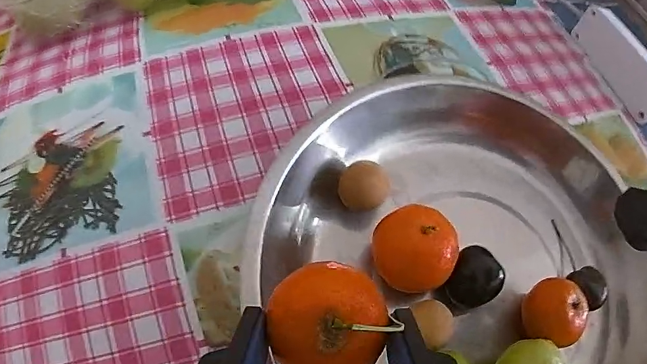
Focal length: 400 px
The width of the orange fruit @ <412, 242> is 4 centimetres.
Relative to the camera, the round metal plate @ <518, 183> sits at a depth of 23 centimetres.
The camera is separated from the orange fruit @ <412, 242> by 17 centimetres.
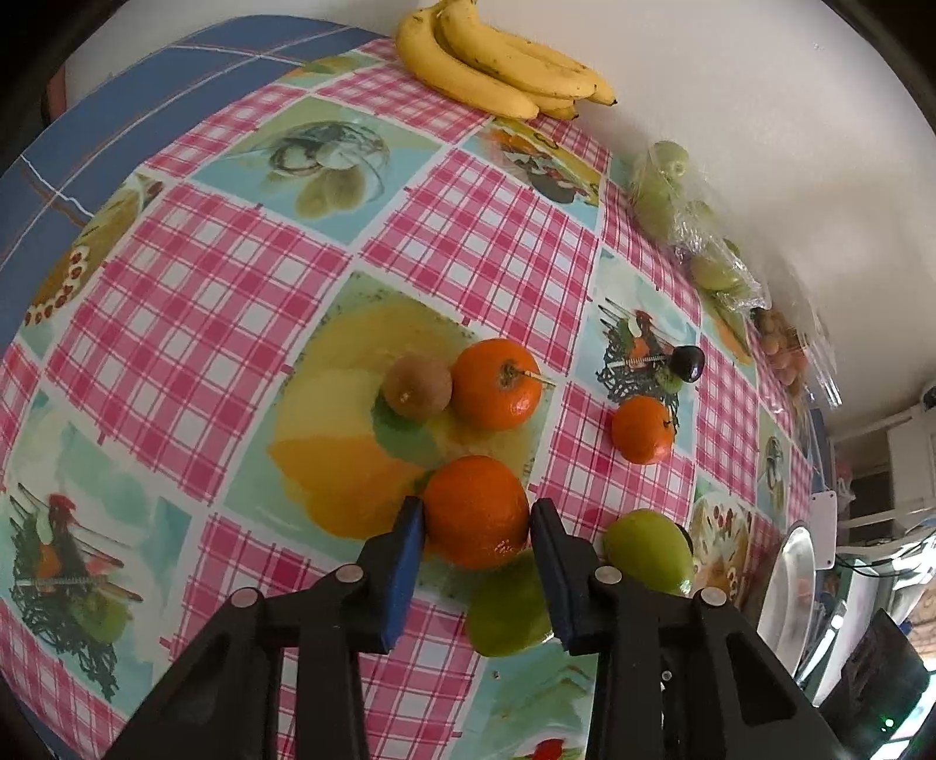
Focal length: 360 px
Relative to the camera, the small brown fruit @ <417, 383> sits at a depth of 13 centimetres.
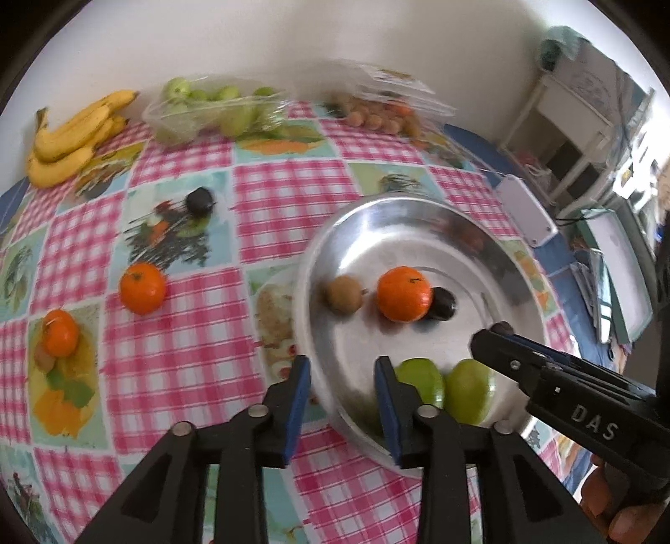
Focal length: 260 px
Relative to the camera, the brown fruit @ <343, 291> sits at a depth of 17 centimetres.
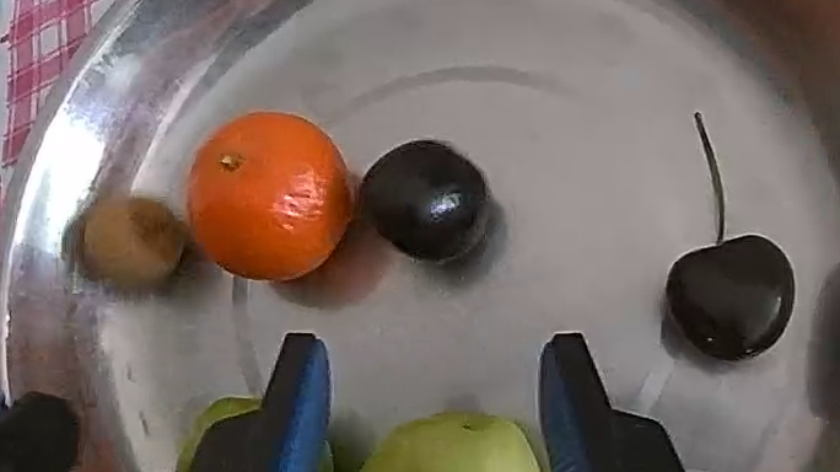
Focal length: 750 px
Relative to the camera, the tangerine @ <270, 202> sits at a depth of 16 centimetres.
